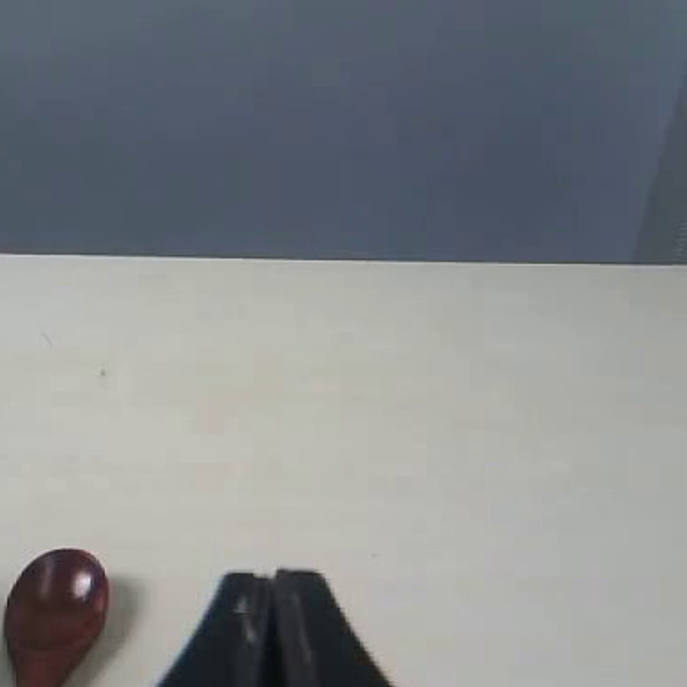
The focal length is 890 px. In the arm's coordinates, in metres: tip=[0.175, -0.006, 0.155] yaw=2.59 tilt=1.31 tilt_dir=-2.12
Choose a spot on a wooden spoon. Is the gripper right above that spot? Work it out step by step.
Wooden spoon: at (44, 648)
Where the gripper would land: below the picture
Offset right in the picture ≈ -0.084 m
Offset up in the picture ≈ 0.143 m
Picture right, in the arm's axes = (cos(yaw), sin(yaw)) = (cos(2.59), sin(2.59)) = (-0.852, 0.524)
Picture up, in the arm's axes = (-sin(yaw), cos(yaw)) = (-0.524, -0.852)
Move = offset right * picture right + offset up * picture up = -0.084 * (-0.852, 0.524) + 0.143 * (-0.524, -0.852) = (-0.003, -0.166) m
Target = tip + move = (0.175, -0.006) + (-0.003, -0.166) = (0.172, -0.172) m
Length of the move = sqrt((-0.003)^2 + (-0.166)^2) = 0.166 m
Lined up (within 0.02 m)? 0.166 >= 0.02, so no
